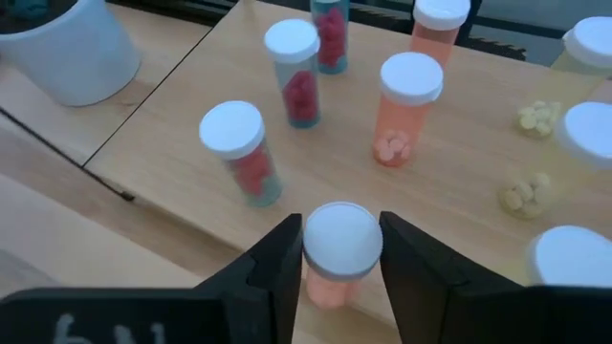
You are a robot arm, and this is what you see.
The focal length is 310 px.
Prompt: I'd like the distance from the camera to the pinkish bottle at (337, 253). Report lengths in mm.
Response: 84 mm.

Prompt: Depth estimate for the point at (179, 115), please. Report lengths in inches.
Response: 9 in.

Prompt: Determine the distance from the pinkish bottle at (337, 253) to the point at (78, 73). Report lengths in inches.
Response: 12 in.

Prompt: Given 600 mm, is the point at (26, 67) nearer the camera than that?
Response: Yes.

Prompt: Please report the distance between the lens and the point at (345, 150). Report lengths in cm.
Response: 19 cm.

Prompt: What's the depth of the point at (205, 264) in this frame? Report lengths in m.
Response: 0.21 m.

